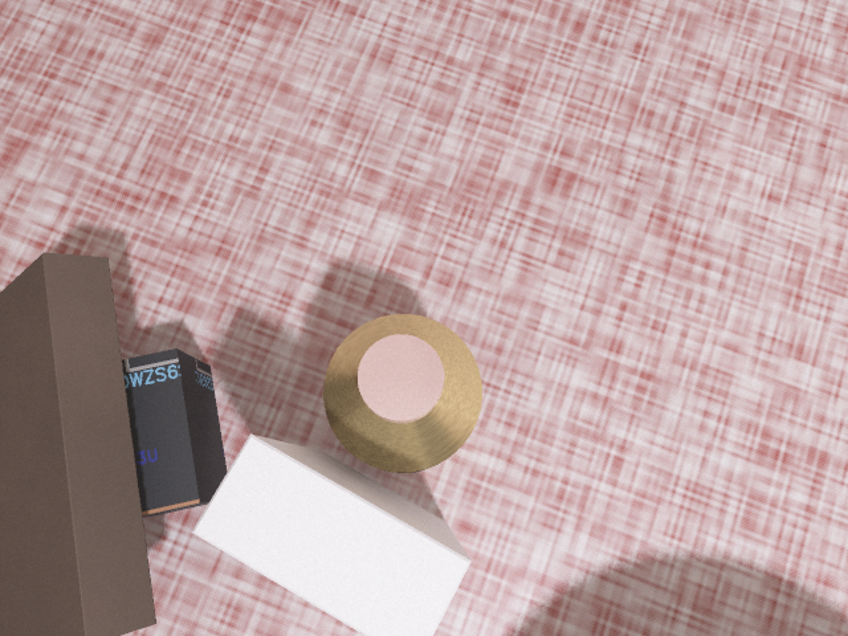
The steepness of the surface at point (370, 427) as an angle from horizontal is 56 degrees.
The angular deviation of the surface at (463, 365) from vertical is 34 degrees.
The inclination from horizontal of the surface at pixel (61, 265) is 47 degrees.
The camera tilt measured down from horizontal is 78 degrees.
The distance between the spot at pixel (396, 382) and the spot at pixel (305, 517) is 0.06 meters.
